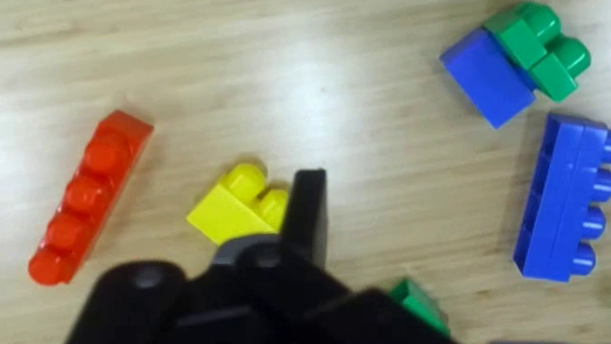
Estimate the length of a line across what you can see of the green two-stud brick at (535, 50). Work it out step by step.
True span ≈ 3.8 cm
Opposite edges: (519, 66), (560, 28)
Apparent span = √((560 - 519)² + (66 - 28)²) = 56 px
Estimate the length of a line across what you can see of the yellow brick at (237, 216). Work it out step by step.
True span ≈ 5.6 cm
Opposite edges: (215, 243), (265, 185)
Apparent span = √((265 - 215)² + (243 - 185)²) = 77 px
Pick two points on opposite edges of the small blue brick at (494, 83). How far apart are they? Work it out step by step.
True span ≈ 6.8 cm
Opposite edges: (461, 40), (517, 113)
Apparent span = √((517 - 461)² + (113 - 40)²) = 92 px
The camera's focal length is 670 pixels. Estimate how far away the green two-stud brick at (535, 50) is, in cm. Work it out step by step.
Depth = focal length × true span / apparent span = 670 × 3.8 / 56 = 45.5 cm
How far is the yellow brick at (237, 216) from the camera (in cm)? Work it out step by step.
Depth = focal length × true span / apparent span = 670 × 5.6 / 77 = 48.7 cm
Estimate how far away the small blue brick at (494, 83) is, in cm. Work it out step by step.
Depth = focal length × true span / apparent span = 670 × 6.8 / 92 = 49.5 cm
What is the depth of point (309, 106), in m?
0.510
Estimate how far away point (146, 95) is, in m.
0.499
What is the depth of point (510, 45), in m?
0.445
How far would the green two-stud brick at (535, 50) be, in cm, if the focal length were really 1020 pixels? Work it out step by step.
Depth = focal length × true span / apparent span = 1020 × 3.8 / 56 = 69.2 cm
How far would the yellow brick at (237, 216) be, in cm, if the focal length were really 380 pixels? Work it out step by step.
Depth = focal length × true span / apparent span = 380 × 5.6 / 77 = 27.6 cm
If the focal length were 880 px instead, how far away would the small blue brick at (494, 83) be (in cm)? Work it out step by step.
Depth = focal length × true span / apparent span = 880 × 6.8 / 92 = 65.0 cm
